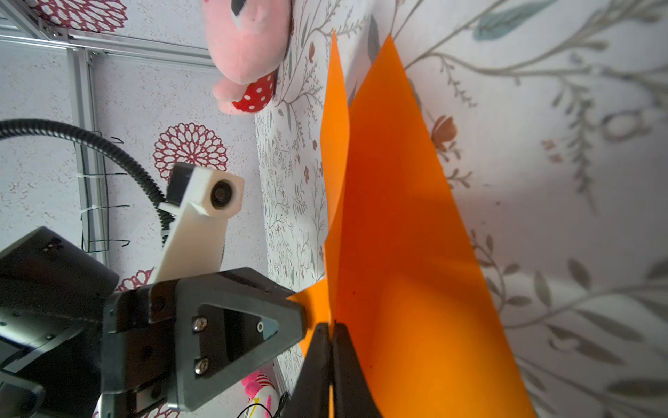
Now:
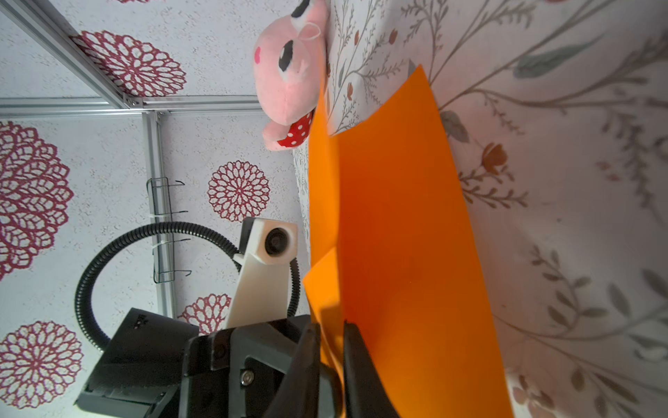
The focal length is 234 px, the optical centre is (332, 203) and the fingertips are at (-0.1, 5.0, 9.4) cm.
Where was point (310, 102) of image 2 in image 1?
[270, 61]
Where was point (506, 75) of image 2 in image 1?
[465, 37]
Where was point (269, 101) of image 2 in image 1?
[220, 52]
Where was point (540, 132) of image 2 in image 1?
[492, 105]
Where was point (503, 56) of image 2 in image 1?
[465, 13]
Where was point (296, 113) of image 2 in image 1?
[252, 71]
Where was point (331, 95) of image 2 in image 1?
[293, 56]
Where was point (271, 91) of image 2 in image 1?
[223, 39]
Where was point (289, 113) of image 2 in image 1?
[244, 70]
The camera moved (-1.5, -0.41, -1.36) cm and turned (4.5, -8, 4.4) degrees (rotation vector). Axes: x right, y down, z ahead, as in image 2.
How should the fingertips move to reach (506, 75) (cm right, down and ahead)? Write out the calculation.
Match in image 1: (465, 37)
Lens distortion: small
With the camera's turn undone = (465, 37) rotated by (-4.5, 8, -4.4) degrees = (490, 39)
Parallax in y = 39 - 75 = -36 px
Pixels from centre = 39 - 203 = -164 px
Depth = (focal length × move down - pixels from centre × move ahead) / parallax = (234 × (-0.41) - (-164) × (-1.36)) / (-36) = (-95.94 - 223.04) / (-36) = -318.98 / (-36) = 8.9 cm
Right of the camera ≈ 6.6 cm
Down from the camera ≈ -4.5 cm
Offset = (right, down, depth) - fingertips = (6.6, -4.5, 8.9) - (-0.1, 5.0, 9.4) = (6.7, -9.5, -0.5) cm
If I closed now, would that point be between the fingertips? no
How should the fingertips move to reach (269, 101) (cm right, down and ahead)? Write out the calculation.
Match in image 1: (220, 52)
Lens distortion: small
With the camera's turn undone = (220, 52) rotated by (-4.5, 8, -4.4) degrees = (252, 91)
Parallax in x = 252 - 269 = -17 px
Pixels from centre = 252 - 332 = -80 px
Depth = (focal length × move right - pixels from centre × move ahead) / parallax = (234 × (-1.5) - (-80) × (-1.36)) / (-17) = (-351 - 108.8) / (-17) = -459.8 / (-17) = 27.0 cm
Right of the camera ≈ -7.3 cm
Down from the camera ≈ -11.0 cm
Offset = (right, down, depth) - fingertips = (-7.3, -11.0, 27.0) - (-0.1, 5.0, 9.4) = (-7.2, -16.0, 17.6) cm
If I closed now, would that point be between the fingertips? no
